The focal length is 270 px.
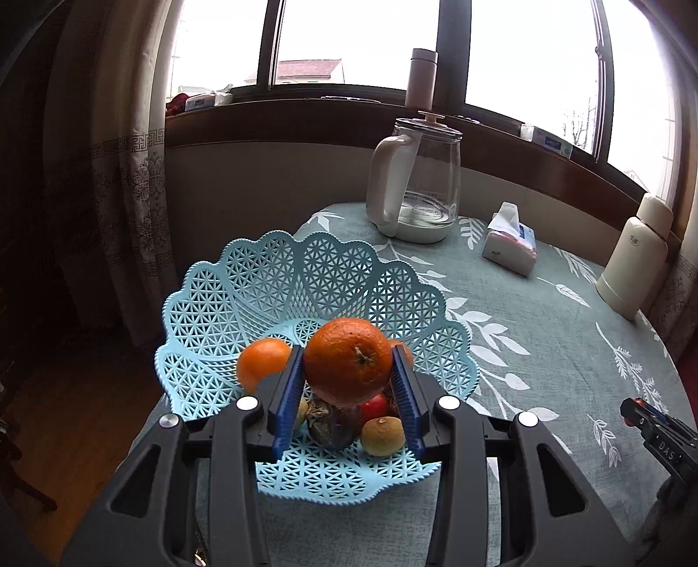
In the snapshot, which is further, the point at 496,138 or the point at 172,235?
the point at 172,235

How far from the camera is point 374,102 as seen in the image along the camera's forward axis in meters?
0.56

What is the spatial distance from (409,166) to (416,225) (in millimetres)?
95

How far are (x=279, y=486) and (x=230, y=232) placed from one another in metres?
0.78

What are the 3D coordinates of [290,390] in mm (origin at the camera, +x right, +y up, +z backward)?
(-20, -37, -88)

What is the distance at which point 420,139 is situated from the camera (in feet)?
1.09

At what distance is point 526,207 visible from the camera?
54.3cm

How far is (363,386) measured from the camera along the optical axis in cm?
10.1

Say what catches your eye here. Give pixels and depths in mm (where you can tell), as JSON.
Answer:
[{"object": "small yellowish fruit", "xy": [384, 436], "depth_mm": 133}, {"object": "red fruit", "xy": [375, 406]}, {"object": "pink bottle", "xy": [420, 78], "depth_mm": 458}, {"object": "dark brown fruit", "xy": [333, 425], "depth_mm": 139}, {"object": "light blue lattice basket", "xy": [262, 287], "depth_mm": 227}]

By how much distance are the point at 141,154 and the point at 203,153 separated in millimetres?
199

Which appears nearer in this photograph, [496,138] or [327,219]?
[327,219]

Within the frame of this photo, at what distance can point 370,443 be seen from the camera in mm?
133

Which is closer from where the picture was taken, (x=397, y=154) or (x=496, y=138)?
(x=397, y=154)

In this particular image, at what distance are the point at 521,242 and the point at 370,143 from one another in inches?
15.60

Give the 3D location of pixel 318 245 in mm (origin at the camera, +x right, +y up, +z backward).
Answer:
(-26, 38, -248)

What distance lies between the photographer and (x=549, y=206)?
1.713 ft

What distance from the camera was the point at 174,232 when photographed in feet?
2.65

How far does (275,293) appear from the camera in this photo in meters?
0.23
